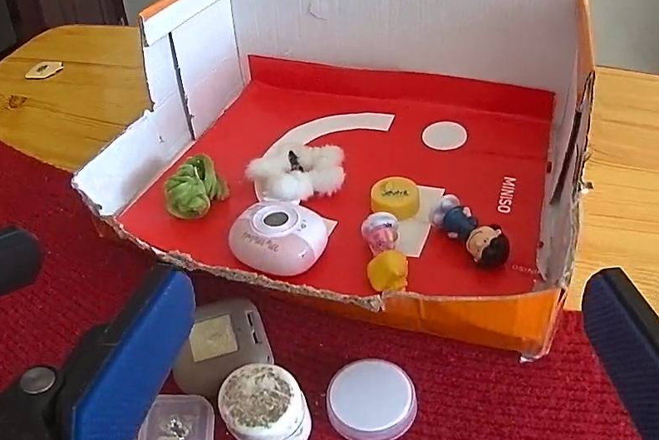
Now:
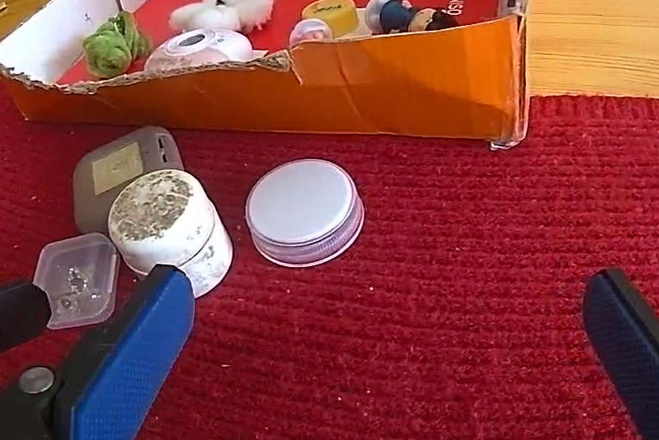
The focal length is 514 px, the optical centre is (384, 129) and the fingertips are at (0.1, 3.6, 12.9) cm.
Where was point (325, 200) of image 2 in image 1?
[390, 401]
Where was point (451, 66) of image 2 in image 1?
[503, 318]
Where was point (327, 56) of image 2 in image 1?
[411, 306]
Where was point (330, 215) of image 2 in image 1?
[394, 414]
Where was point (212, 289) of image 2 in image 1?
out of view
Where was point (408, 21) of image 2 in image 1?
[467, 233]
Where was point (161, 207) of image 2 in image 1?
[267, 402]
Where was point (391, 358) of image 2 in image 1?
out of view
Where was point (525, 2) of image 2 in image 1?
[571, 269]
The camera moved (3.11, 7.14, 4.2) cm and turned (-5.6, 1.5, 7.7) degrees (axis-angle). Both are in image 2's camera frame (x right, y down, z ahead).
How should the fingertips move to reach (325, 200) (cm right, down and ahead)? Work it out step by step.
Match in image 1: (390, 401)
Lens distortion: too large to triangulate
Depth by eye ≈ 16.6 cm
Right of the camera = (x - centre x) × depth / focal length = (325 - 384) × 16.6 / 514 = -1.9 cm
Down from the camera = (y - centre y) × depth / focal length = (200 - 129) × 16.6 / 514 = 2.3 cm
Offset = (right, down, depth) - fingertips = (-1.9, 2.3, 16.6) - (0.1, 3.6, 12.9) = (-2.0, -1.3, 3.7) cm
Between the fingers? no
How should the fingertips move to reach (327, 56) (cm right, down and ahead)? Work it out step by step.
Match in image 1: (411, 306)
Lens distortion: small
Corrected for the turn = (411, 306) rotated by (5.6, -1.5, -7.7) degrees = (416, 247)
Disparity in y = 247 - 56 = 191 px
Pixels from centre = 247 - 129 = 118 px
Depth = (focal length × move down - pixels from centre × move ahead) / disparity = (514 × 7.14 - 118 × 4.2) / 191 = (3669.96 - 495.6) / 191 = 3174.36 / 191 = 16.6 cm
Right of the camera = (x - centre x) × depth / focal length = (327 - 384) × 16.6 / 514 = -1.8 cm
Down from the camera = (y - centre y) × depth / focal length = (56 - 129) × 16.6 / 514 = -2.4 cm
Offset = (right, down, depth) - fingertips = (-1.8, -2.4, 16.6) - (0.1, 3.6, 12.9) = (-1.9, -6.0, 3.7) cm
Between the fingers? no
